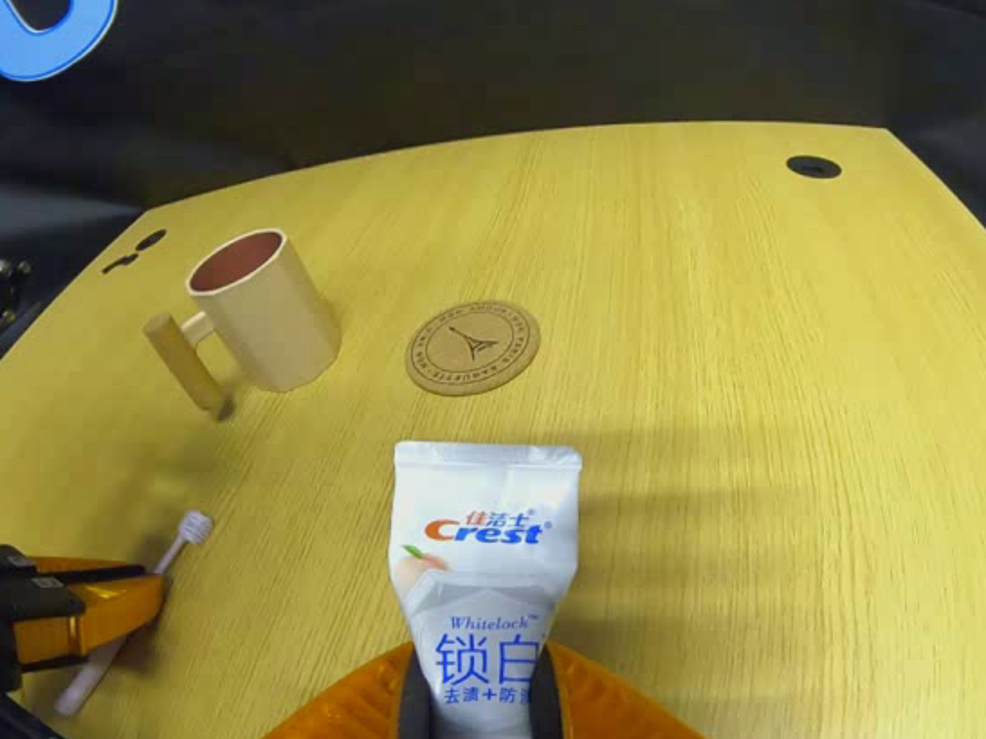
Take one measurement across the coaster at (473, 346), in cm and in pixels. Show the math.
Physical span ≈ 9.0 cm
Edges: (408, 348), (538, 348)
Span in pixels = 538 - 408 = 130 px
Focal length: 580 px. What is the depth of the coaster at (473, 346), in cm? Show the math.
Depth = focal length * physical span / span in pixels = 580 * 9.0 / 130 = 40.2 cm
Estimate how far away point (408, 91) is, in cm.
57.1
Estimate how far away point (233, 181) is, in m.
0.719
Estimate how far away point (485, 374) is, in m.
0.359
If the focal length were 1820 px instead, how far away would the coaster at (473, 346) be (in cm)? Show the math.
Depth = focal length * physical span / span in pixels = 1820 * 9.0 / 130 = 126.0 cm
